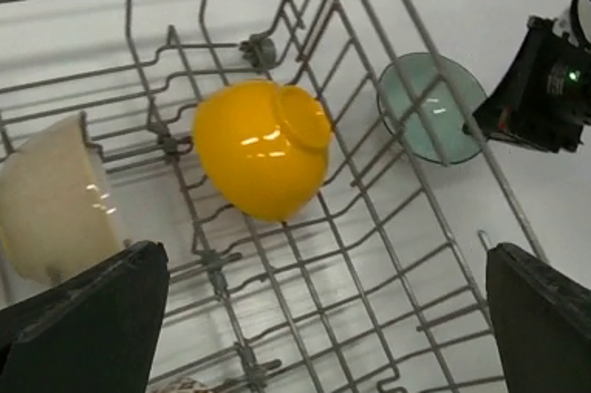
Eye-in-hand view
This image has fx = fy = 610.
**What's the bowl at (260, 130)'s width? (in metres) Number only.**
0.095

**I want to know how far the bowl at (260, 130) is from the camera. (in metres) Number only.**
0.411

